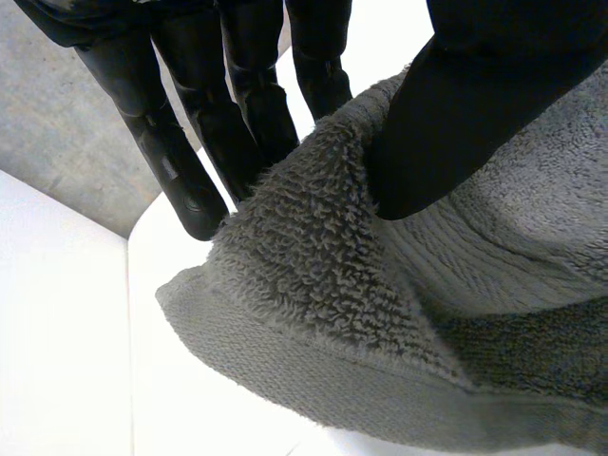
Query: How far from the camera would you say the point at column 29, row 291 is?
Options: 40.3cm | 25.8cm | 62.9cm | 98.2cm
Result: 40.3cm
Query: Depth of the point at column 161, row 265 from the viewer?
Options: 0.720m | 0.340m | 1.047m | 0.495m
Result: 0.495m
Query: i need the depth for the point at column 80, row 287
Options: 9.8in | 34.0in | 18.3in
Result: 18.3in
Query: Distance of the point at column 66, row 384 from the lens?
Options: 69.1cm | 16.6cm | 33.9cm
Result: 33.9cm
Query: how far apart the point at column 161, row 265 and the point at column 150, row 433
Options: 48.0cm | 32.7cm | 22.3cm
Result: 22.3cm
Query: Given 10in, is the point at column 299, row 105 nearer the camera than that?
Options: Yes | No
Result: No
